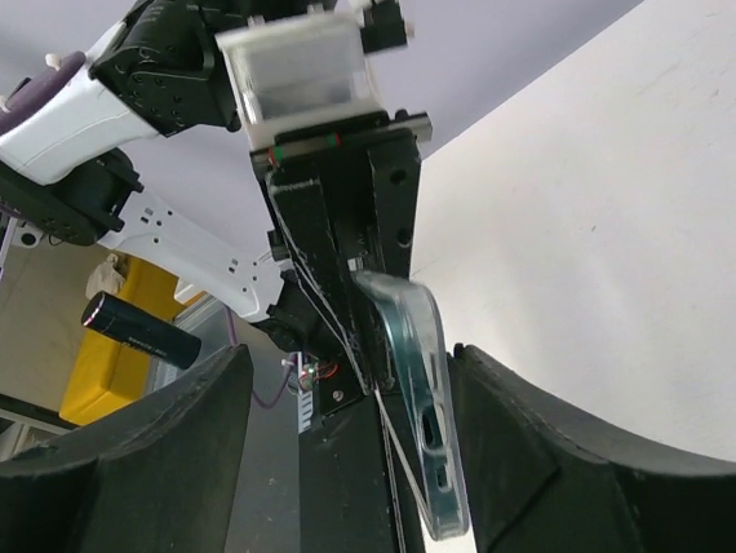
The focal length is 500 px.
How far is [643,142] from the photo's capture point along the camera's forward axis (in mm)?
540

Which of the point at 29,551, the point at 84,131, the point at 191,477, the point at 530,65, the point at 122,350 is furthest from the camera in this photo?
the point at 122,350

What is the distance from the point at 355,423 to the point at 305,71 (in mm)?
500

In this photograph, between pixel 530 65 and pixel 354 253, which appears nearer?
pixel 354 253

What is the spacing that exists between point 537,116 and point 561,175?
12.0cm

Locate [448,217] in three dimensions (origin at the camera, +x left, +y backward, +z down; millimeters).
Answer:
(-108, -684, -79)

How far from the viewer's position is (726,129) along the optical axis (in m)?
0.487

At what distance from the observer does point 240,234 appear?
927 mm

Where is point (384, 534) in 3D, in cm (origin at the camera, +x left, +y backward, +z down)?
(-1.6, -49.5, 25.9)

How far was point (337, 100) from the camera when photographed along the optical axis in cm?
16.3

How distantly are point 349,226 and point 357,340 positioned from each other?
55 mm

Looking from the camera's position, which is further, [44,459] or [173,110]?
[173,110]

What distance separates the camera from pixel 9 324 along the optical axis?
2208mm

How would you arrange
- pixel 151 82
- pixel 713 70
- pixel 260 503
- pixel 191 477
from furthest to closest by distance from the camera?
pixel 260 503
pixel 713 70
pixel 151 82
pixel 191 477

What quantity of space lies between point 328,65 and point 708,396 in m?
0.382

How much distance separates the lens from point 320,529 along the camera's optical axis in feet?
1.793

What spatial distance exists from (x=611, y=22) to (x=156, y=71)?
0.631 m

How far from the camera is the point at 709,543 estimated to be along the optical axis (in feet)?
0.158

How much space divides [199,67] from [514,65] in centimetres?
55.4

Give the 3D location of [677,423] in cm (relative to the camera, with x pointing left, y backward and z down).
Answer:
(-23.6, -38.2, 11.2)

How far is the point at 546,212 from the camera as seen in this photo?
0.577 metres

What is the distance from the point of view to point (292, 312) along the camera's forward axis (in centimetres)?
61.7

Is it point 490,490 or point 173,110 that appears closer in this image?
point 490,490
